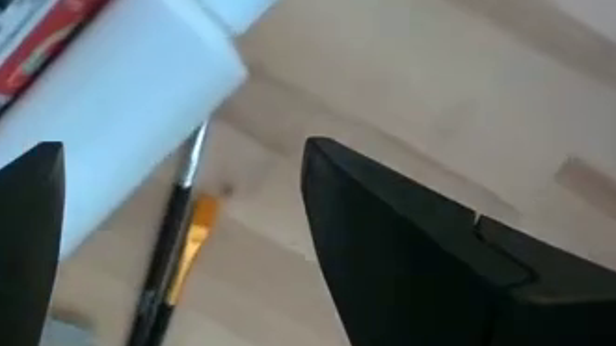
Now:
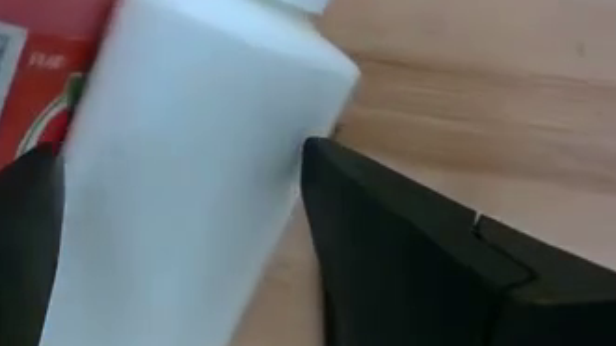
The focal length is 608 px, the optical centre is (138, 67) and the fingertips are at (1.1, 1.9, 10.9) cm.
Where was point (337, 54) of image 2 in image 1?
[240, 62]
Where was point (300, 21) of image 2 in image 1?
[226, 35]
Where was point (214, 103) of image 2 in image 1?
[170, 66]
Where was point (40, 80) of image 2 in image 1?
[64, 13]
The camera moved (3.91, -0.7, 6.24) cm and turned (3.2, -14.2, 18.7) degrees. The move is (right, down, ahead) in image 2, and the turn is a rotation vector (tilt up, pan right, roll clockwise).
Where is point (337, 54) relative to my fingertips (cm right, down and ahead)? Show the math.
Match in image 1: (240, 62)
Lens distortion: small
Without the rotation = (240, 62) rotated by (-3.2, 14.2, -18.7) degrees = (400, 36)
Disparity in x = 400 - 337 = 63 px
Pixels from centre = 400 - 138 = 262 px
Depth = (focal length * move right - pixels from centre * move ahead) / disparity = (608 * 3.91 - 262 * 6.24) / 63 = (2377.28 - 1634.88) / 63 = 742.4 / 63 = 11.8 cm
Right of the camera = (x - centre x) * depth / focal length = (337 - 138) * 11.8 / 608 = 3.9 cm
Down from the camera = (y - centre y) * depth / focal length = (54 - 67) * 11.8 / 608 = -0.3 cm
Offset = (right, down, depth) - fingertips = (3.9, -0.3, 11.8) - (1.1, 1.9, 10.9) = (2.8, -2.2, 0.9) cm
Between the fingers? no
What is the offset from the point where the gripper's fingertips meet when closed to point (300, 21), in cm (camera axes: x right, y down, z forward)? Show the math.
Match in image 1: (226, 35)
Lens distortion: small
Without the rotation = (226, 35) rotated by (-3.2, 14.2, -18.7) degrees = (375, 14)
Disparity in x = 375 - 300 = 75 px
Pixels from centre = 375 - 138 = 237 px
Depth = (focal length * move right - pixels from centre * move ahead) / disparity = (608 * 3.91 - 237 * 6.24) / 75 = (2377.28 - 1478.88) / 75 = 898.4 / 75 = 12.0 cm
Right of the camera = (x - centre x) * depth / focal length = (300 - 138) * 12.0 / 608 = 3.2 cm
Down from the camera = (y - centre y) * depth / focal length = (21 - 67) * 12.0 / 608 = -0.9 cm
Offset = (right, down, depth) - fingertips = (3.2, -0.9, 12.0) - (1.1, 1.9, 10.9) = (2.1, -2.8, 1.1) cm
Between the fingers? no
